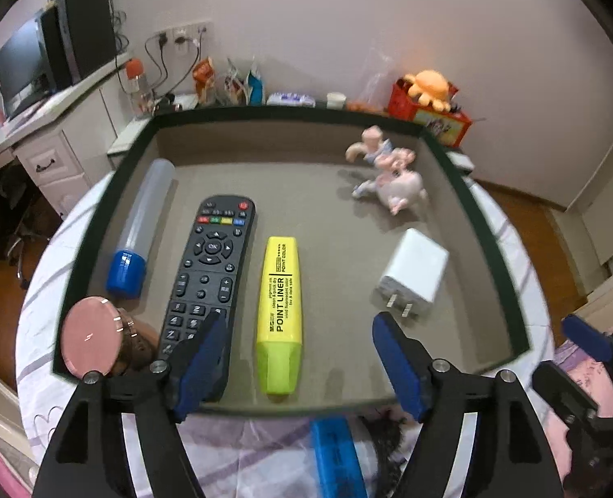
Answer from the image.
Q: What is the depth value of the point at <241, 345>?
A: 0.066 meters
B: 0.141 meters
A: B
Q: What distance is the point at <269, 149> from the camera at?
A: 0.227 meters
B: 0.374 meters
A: A
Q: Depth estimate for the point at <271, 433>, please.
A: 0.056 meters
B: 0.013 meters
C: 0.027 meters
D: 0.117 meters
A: D
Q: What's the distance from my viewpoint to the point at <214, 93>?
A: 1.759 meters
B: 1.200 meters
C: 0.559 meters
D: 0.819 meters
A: D
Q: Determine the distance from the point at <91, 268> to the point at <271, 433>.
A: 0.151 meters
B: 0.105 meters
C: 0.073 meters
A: A
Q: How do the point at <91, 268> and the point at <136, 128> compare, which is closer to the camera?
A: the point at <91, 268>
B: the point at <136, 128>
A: A
